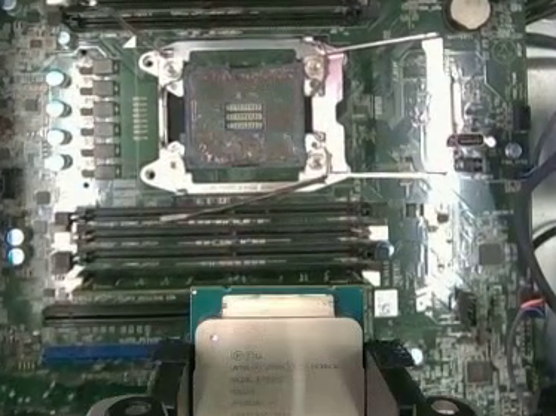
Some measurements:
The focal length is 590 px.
the cpu at (280, 388) distance from the green board at (425, 265) (inches):
7
the open socket est. width (inches):
3
farther object (the open socket | the cpu):
open socket
